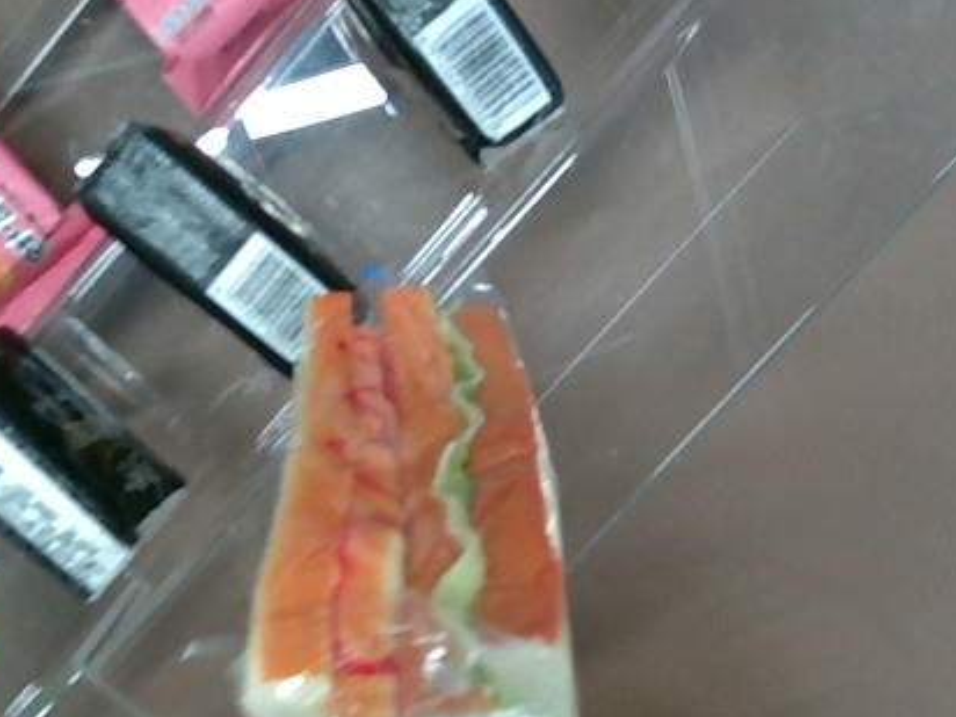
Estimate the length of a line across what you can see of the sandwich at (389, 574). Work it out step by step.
True size ≈ 4.8 cm
Opposite edges: (255, 589), (560, 557)
Size in the image = sqrt((560 - 255)^2 + (589 - 557)^2) = 307 px
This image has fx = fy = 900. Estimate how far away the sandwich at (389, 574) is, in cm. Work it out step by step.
Distance from the camera = focal length * true size / size in the image = 900 * 4.8 / 307 = 14.1 cm
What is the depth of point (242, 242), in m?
0.22
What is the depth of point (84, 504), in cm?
23.3
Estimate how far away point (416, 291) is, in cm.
21.3
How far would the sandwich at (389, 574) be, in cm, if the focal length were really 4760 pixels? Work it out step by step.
Distance from the camera = focal length * true size / size in the image = 4760 * 4.8 / 307 = 74.4 cm
